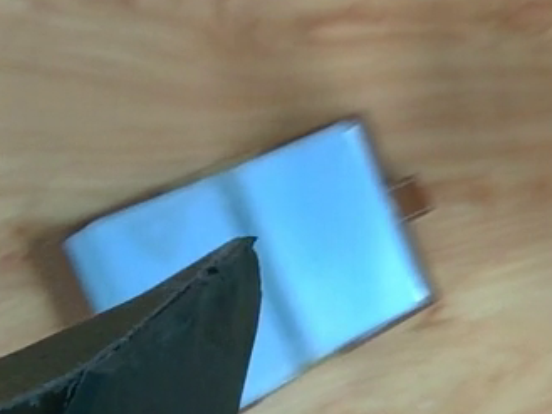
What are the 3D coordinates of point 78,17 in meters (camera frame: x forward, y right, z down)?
(0.330, -0.082, -0.081)

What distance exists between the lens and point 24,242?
313 mm

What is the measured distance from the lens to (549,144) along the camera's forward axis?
419 mm

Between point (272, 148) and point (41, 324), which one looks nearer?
point (41, 324)

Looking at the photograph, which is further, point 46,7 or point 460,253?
point 460,253

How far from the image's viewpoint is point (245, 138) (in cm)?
35.0

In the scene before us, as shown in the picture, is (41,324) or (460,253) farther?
(460,253)

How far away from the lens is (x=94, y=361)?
9.2 cm

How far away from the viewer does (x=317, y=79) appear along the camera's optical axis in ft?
1.206

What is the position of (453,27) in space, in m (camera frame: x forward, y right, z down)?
(0.401, 0.101, -0.103)

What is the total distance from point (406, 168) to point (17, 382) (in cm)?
31.3

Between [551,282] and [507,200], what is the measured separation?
57mm

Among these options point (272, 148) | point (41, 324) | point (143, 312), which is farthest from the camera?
point (272, 148)

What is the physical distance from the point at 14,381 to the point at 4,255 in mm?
236

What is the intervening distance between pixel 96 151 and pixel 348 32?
0.454 ft

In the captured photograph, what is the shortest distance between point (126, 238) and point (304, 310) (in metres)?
0.083

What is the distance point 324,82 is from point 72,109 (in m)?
0.117

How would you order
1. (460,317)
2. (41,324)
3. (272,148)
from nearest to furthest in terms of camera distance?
(41,324) < (272,148) < (460,317)

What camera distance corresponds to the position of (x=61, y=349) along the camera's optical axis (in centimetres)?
9.7

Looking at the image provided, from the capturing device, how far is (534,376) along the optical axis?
39.5 centimetres

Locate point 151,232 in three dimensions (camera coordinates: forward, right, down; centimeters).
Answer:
(31.9, -4.9, 1.0)

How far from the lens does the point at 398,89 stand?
1.258 feet

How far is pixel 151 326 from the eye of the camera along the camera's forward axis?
0.103 meters
